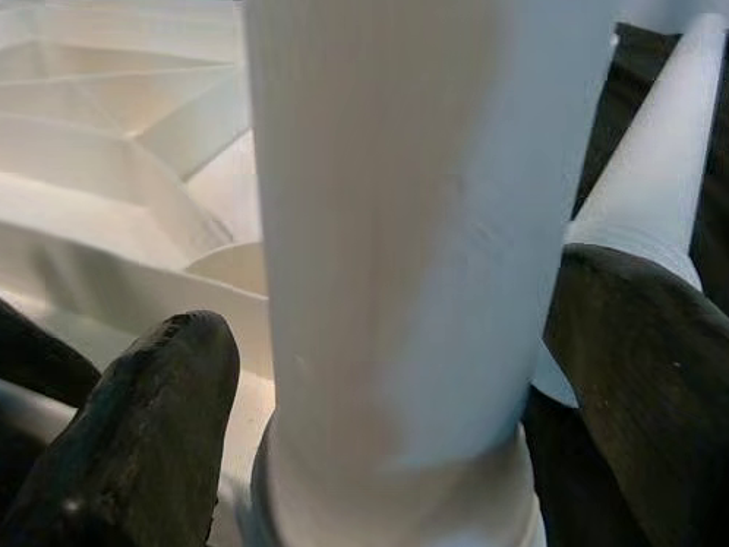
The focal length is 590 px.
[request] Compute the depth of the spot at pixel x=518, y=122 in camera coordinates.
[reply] Somewhere near 0.055 m.
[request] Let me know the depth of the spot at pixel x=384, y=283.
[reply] That's 0.062 m.
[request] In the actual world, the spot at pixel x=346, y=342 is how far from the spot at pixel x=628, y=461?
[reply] approx 0.037 m
